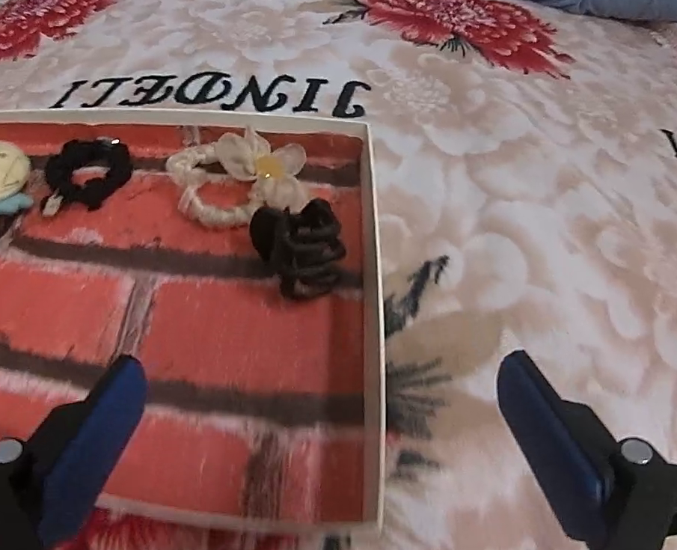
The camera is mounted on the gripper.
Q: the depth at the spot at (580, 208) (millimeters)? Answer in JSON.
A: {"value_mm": 289}
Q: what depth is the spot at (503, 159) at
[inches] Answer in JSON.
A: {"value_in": 12.3}
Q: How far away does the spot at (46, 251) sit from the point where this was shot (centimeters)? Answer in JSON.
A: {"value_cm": 23.8}
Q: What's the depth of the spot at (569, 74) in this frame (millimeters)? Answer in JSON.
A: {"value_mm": 420}
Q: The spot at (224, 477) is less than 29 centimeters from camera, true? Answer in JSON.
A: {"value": true}
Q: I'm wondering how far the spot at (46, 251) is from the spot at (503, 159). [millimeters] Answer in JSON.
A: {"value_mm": 314}
